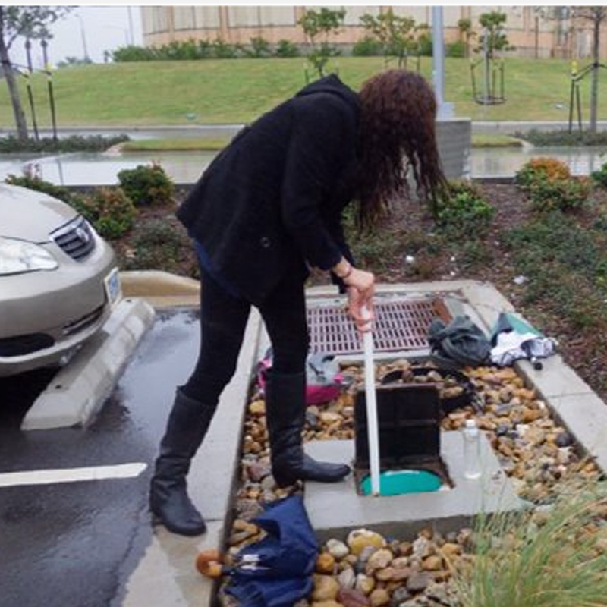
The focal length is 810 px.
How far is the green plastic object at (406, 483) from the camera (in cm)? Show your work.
Opposite edges: (360, 485), (441, 480)
Physical size: about 30.9 cm
Apparent size = sqrt((441 - 360)^2 + (485 - 480)^2) = 81 px
Distance from the camera = focal length * physical size / apparent size = 810 * 30.9 / 81 = 309.0 cm
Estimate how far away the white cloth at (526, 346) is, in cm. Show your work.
Opposite edges: (490, 351), (555, 343)
Physical size: about 35.3 cm
Apparent size = sqrt((555 - 490)^2 + (351 - 343)^2) = 65 px
Distance from the camera = focal length * physical size / apparent size = 810 * 35.3 / 65 = 439.9 cm
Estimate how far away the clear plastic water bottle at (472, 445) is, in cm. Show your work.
Opposite edges: (471, 419), (473, 480)
Physical size: about 22.8 cm
Apparent size = sqrt((473 - 471)^2 + (480 - 419)^2) = 61 px
Distance from the camera = focal length * physical size / apparent size = 810 * 22.8 / 61 = 302.8 cm
